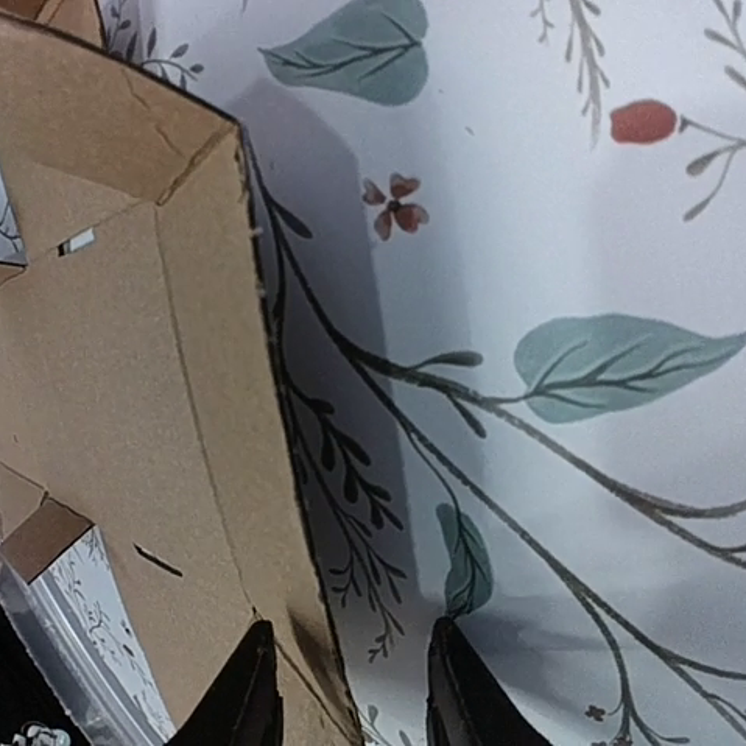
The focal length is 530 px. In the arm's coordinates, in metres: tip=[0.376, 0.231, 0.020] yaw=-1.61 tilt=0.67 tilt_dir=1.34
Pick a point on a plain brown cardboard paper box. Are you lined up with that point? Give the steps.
Plain brown cardboard paper box: pixel (116, 363)
Spot straight below the gripper: (385, 610)
Offset right in the picture ~ -0.091 m
Offset up in the picture ~ 0.038 m
Picture right, in the arm's axes = (cos(yaw), sin(yaw)) = (cos(-1.61), sin(-1.61)) = (-0.039, -0.999)
Picture up, in the arm's axes = (-sin(yaw), cos(yaw)) = (0.999, -0.039)
Move = offset right * picture right + offset up * picture up = -0.091 * (-0.039, -0.999) + 0.038 * (0.999, -0.039) = (0.042, 0.089) m
Target = tip + move = (0.376, 0.231) + (0.042, 0.089) = (0.418, 0.320) m
Length of the move = sqrt(0.042**2 + 0.089**2) = 0.098 m
Lined up (within 0.02 m)? 0.098 >= 0.02, so no
